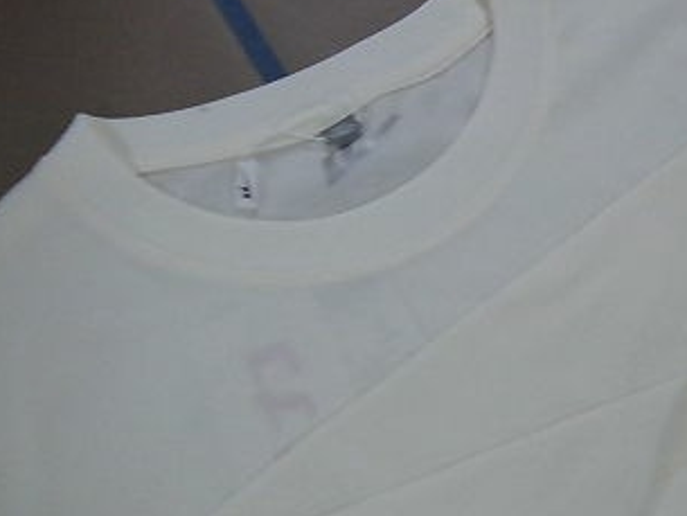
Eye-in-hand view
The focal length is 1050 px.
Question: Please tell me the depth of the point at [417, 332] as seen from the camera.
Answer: I'd say 372 millimetres.

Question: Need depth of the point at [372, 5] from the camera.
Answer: The point at [372, 5] sits about 434 millimetres away.

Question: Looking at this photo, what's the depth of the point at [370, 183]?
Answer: The point at [370, 183] sits about 398 millimetres away.

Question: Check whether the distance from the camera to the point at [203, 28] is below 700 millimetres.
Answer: yep

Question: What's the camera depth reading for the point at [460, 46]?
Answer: Around 421 millimetres.

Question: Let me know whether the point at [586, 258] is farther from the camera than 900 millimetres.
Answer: nope

